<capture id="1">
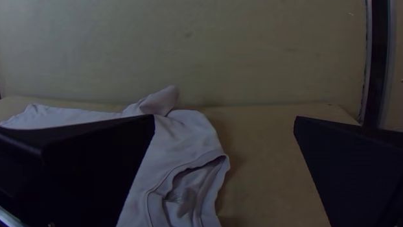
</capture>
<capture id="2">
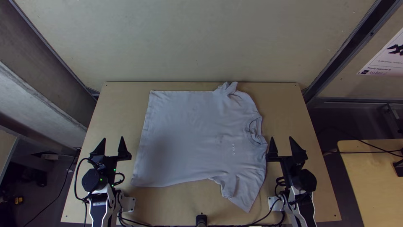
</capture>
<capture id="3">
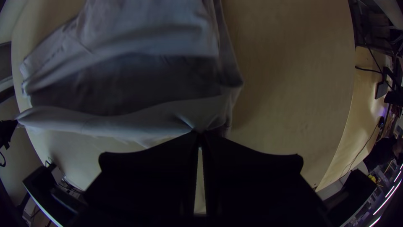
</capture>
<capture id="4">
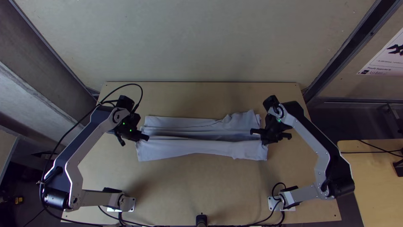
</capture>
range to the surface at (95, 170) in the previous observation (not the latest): 252 mm
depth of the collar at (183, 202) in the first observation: 242 mm
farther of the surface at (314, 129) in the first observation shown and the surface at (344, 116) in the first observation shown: the surface at (344, 116) in the first observation shown
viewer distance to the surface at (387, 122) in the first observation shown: 524 mm
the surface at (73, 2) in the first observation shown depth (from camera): 552 mm
